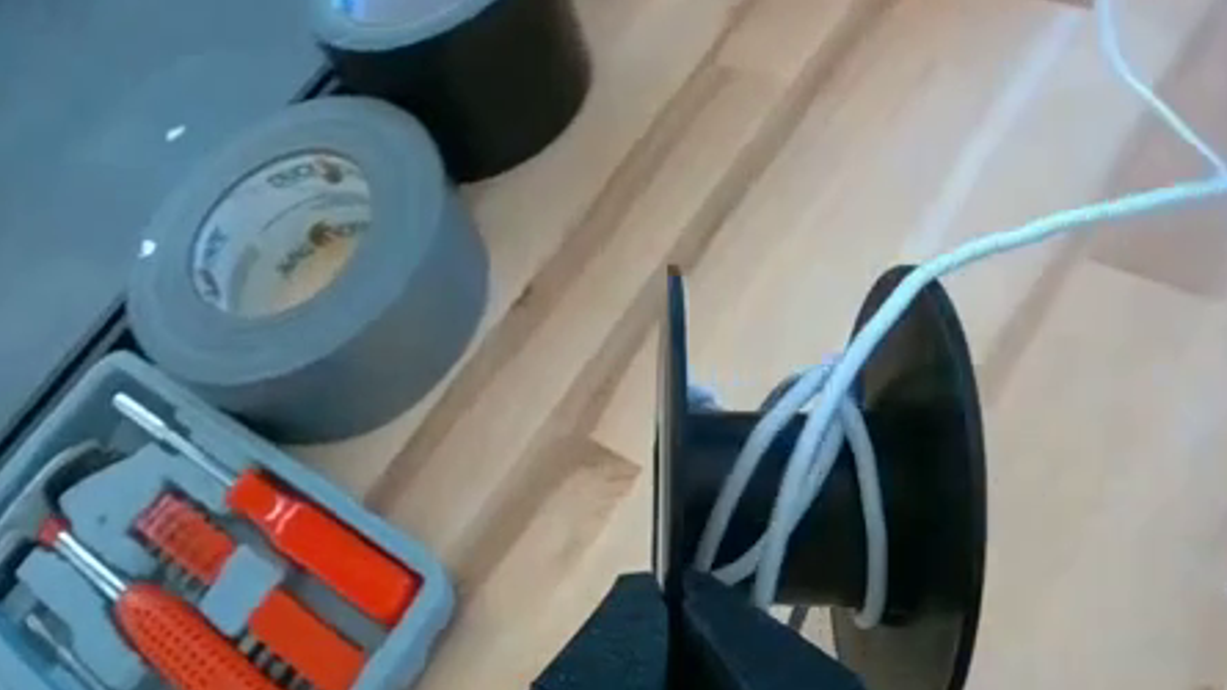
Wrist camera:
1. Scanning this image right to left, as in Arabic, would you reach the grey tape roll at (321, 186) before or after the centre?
After
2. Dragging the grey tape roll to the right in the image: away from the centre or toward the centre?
Toward the centre
